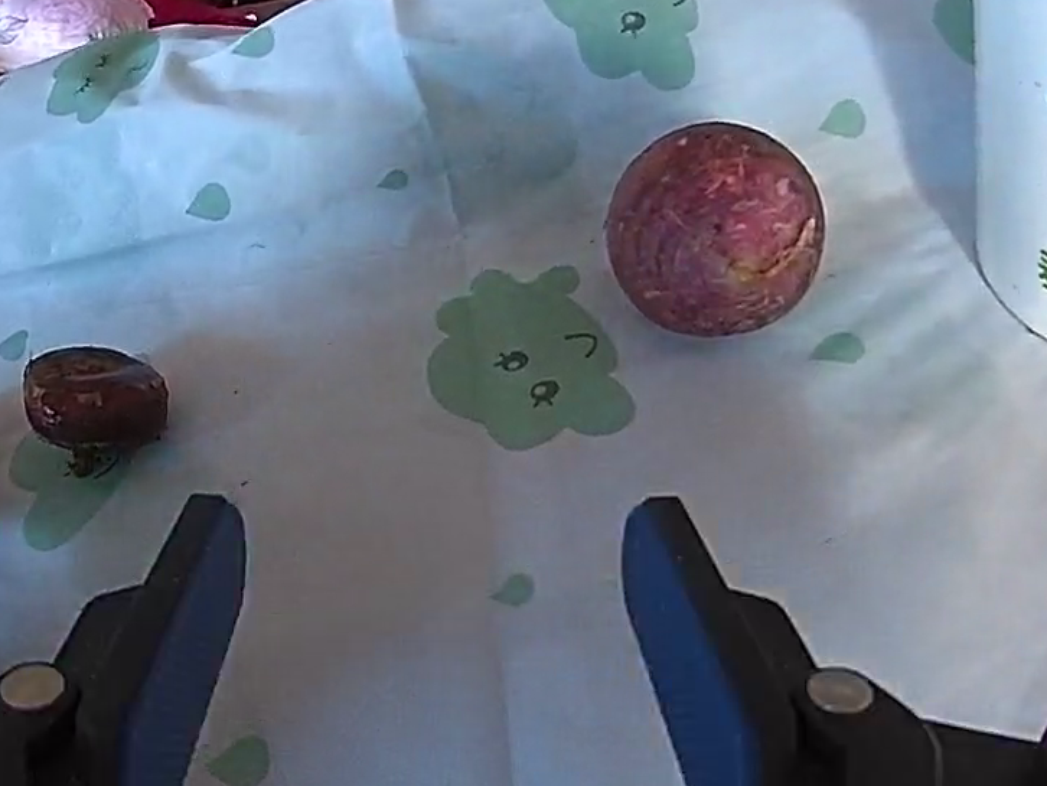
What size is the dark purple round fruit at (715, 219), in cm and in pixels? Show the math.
Real size ≈ 4.8 cm
Endpoints: (715, 123), (715, 335)
Size in the image = 335 - 123 = 212 px
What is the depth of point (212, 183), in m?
0.264
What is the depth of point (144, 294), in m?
0.276
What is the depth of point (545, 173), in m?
0.259
